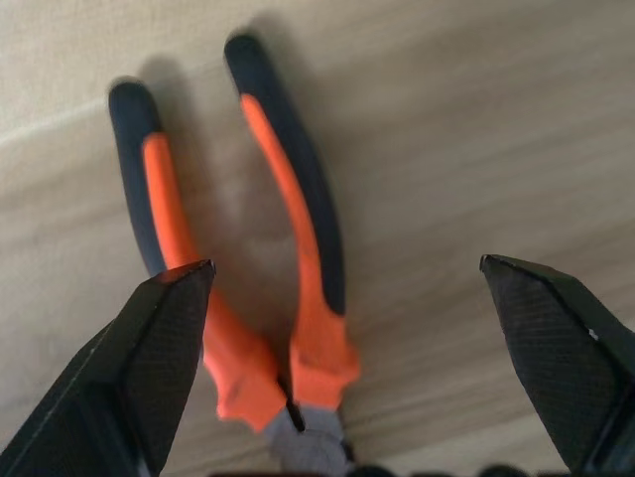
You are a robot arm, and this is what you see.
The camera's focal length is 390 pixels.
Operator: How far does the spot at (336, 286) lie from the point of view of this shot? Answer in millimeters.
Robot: 114 millimeters.
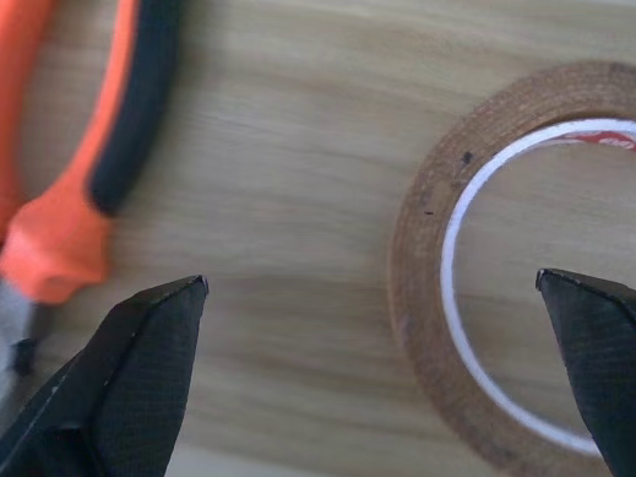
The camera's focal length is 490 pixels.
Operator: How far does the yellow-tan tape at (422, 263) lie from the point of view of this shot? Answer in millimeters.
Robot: 116 millimeters.
